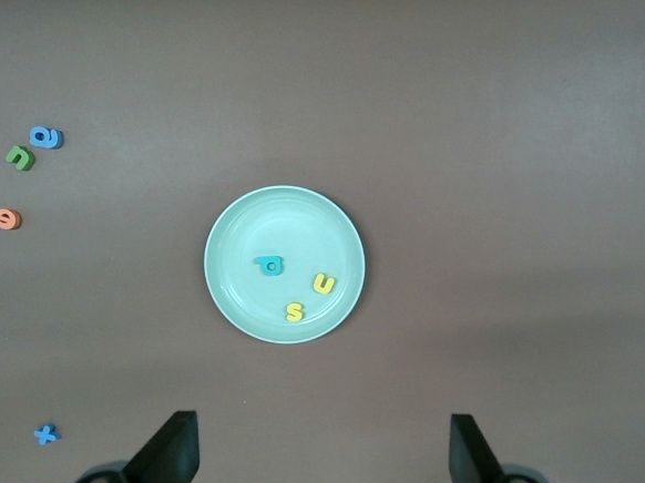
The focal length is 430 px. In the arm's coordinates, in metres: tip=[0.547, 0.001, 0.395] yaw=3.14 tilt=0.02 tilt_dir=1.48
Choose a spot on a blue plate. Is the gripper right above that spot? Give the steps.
Blue plate: pixel (283, 260)
Going straight down, the gripper lands at: (345, 272)
Offset right in the image ≈ -0.080 m
Offset up in the image ≈ 0.016 m
Image right, in the arm's axes = (cos(yaw), sin(yaw)) = (cos(3.14), sin(3.14)) = (-1.000, 0.002)
Image up, in the arm's axes = (-sin(yaw), cos(yaw)) = (-0.002, -1.000)
Move = offset right · image right + offset up · image up = -0.080 · (-1.000, 0.002) + 0.016 · (-0.002, -1.000) = (0.080, -0.016) m
New position = tip + move = (0.547, 0.001) + (0.080, -0.016) = (0.627, -0.015) m
Length of the move = √(0.080² + (-0.016)²) = 0.082 m
Lined up (within 0.02 m)? 0.082 ≥ 0.02, so no
